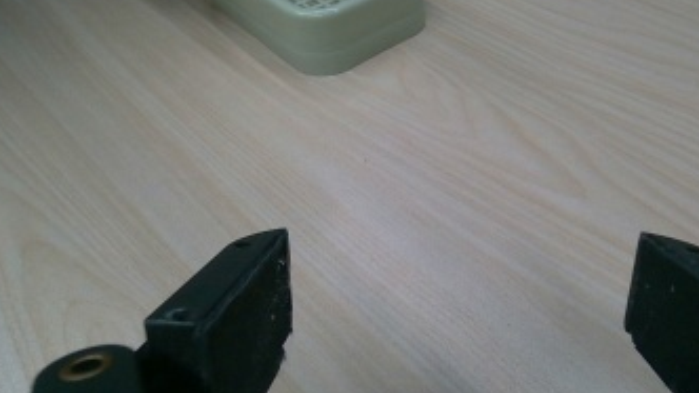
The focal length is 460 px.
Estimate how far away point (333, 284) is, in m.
0.166
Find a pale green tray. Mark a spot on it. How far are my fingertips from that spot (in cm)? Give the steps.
Where the fingertips would meet: pixel (450, 247), depth ≈ 11.2 cm
Pale green tray: pixel (329, 15), depth ≈ 21.7 cm
Ahead = object depth − fingertip depth = 21.7 − 11.2 = 10.5 cm
Right of the fingertips ≈ -4.9 cm
Down from the fingertips ≈ -10.4 cm
Distance = √(ahead² + right² + down²) = √(10.5² + (-4.9)² + (-10.4)²) = 15.6 cm
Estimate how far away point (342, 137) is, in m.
0.209
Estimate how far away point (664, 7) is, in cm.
27.0
